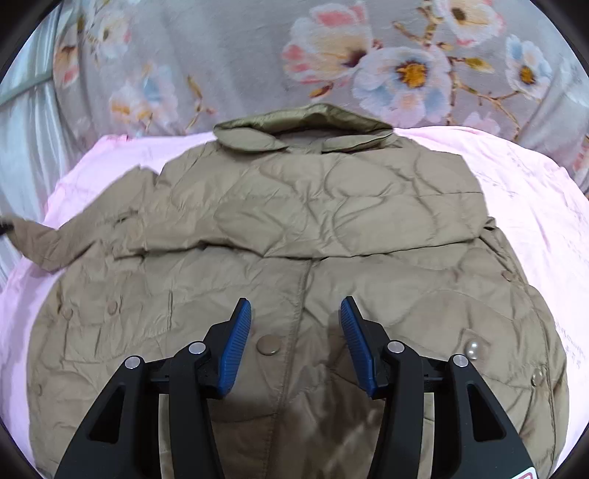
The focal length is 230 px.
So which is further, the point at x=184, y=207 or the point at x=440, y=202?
the point at x=184, y=207
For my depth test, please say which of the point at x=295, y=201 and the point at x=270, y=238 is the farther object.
the point at x=295, y=201
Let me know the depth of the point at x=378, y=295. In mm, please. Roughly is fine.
approx. 132 mm
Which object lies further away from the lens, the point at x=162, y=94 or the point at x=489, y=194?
the point at x=162, y=94
